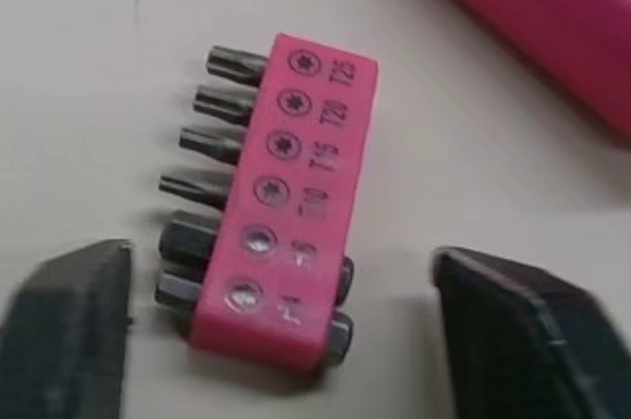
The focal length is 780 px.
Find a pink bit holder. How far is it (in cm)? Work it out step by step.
Position in the image: (264, 275)
Edges: (173, 193), (350, 209)
Size in pixels = sqrt((350 - 173)**2 + (209 - 193)**2) = 178 px
Real size ~ 2.4 cm
Depth = focal length * real size / size in pixels = 780 * 2.4 / 178 = 10.5 cm
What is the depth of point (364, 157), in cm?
10.9
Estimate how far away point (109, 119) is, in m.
0.110
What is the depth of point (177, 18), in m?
0.122
